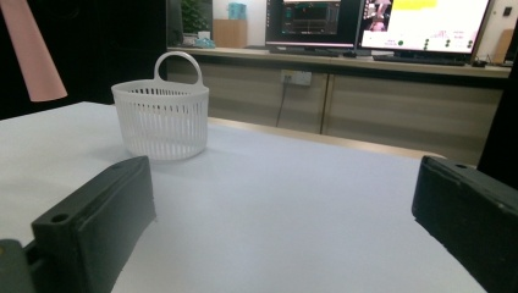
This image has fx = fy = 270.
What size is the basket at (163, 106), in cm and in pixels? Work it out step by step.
Physical size ≈ 12.5 cm
Opposite edges: (119, 118), (208, 98)
Size in pixels = √((208 - 119)² + (118 - 98)²) = 91 px
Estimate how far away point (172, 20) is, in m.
2.066
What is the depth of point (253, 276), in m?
0.200
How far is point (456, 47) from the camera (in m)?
1.442
